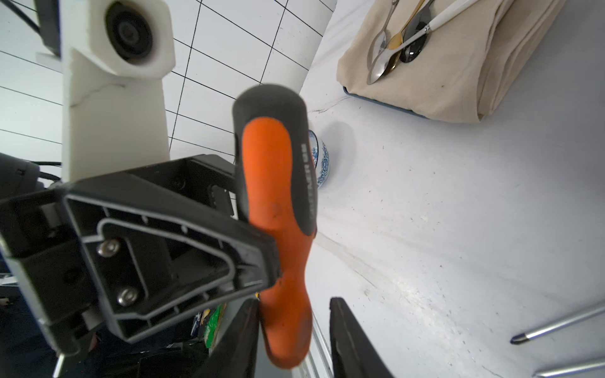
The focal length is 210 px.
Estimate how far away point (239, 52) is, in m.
0.522
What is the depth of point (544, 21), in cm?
16.8
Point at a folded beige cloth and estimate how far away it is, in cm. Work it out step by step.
Pixel: (452, 65)
Edge pixels: (451, 20), (451, 122)
Apparent size = 122 - 20 = 102 px
True size ≈ 11.2 cm
Depth = focal length * true size / apparent size = 210 * 11.2 / 102 = 23.1 cm
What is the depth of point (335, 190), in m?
0.373
